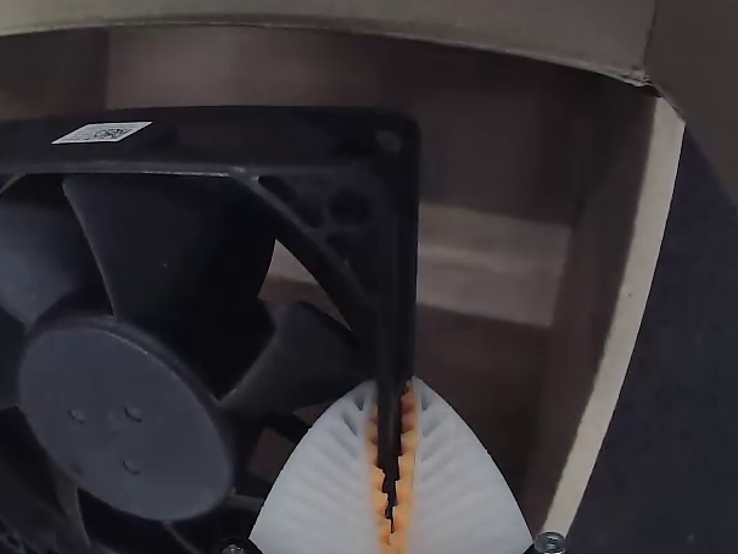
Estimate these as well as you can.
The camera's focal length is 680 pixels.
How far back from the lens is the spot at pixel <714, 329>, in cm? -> 19.3 centimetres.
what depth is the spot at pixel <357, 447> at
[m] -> 0.119 metres.
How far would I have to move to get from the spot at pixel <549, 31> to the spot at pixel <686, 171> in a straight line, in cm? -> 11.1 centimetres.
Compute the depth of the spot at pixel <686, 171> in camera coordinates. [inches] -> 7.1 inches.
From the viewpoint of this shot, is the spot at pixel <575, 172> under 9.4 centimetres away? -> Nope.
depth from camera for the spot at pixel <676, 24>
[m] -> 0.079 metres.
